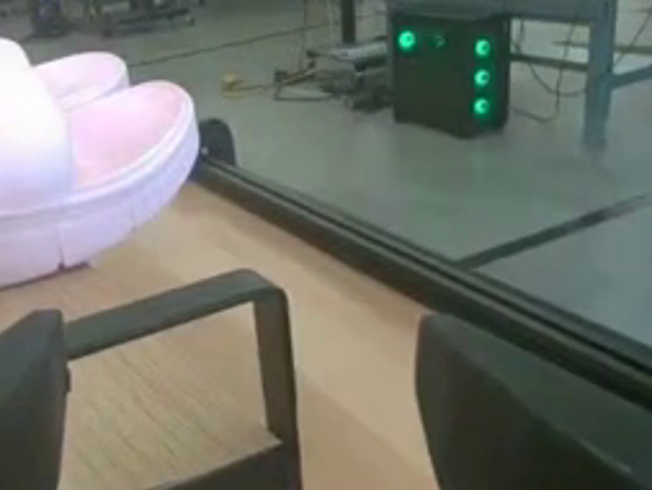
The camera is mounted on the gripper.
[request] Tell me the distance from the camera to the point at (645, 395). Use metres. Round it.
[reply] 0.4 m
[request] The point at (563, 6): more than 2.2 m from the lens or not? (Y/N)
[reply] Y
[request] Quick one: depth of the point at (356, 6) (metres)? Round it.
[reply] 4.7 m
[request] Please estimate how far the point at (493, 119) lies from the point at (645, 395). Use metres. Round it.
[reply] 3.4 m
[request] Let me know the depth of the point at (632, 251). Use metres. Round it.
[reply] 2.6 m
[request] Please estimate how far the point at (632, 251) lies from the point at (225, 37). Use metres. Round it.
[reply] 2.9 m
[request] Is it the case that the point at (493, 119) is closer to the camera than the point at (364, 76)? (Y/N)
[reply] Y
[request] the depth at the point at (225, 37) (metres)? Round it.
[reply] 4.8 m
